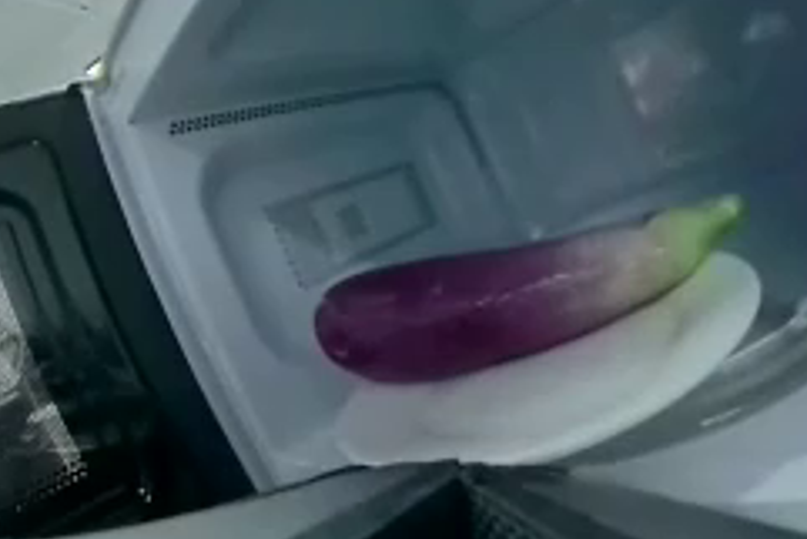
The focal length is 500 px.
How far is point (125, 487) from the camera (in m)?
0.18
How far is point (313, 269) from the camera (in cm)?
29.4
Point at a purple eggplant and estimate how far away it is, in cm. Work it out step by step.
Location: (436, 319)
Endpoints: (318, 343), (702, 264)
Size in the image = √((702 - 318)² + (343 - 264)²) = 392 px
Real size ≈ 13.8 cm
Distance = focal length × real size / size in the image = 500 × 13.8 / 392 = 17.6 cm
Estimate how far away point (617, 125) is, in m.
0.35
